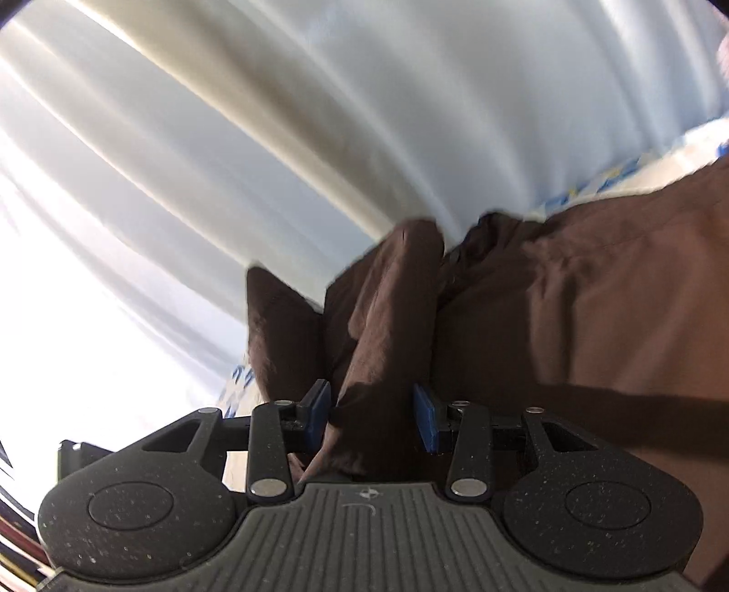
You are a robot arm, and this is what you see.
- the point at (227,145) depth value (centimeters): 43.6
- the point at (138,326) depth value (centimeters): 73.8
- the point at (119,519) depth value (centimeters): 3.7
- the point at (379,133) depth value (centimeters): 43.5
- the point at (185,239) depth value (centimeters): 57.7
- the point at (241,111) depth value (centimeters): 37.6
